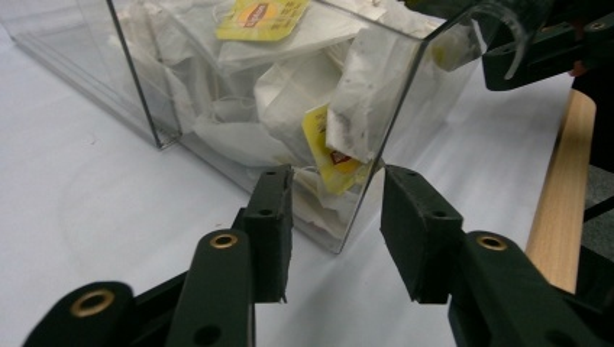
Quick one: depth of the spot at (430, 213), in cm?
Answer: 7.5
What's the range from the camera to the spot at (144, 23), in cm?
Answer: 18.7
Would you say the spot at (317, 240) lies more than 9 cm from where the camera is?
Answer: yes
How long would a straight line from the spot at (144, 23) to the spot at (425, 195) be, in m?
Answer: 0.191
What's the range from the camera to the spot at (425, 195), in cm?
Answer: 8.4
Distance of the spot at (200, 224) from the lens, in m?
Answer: 0.201
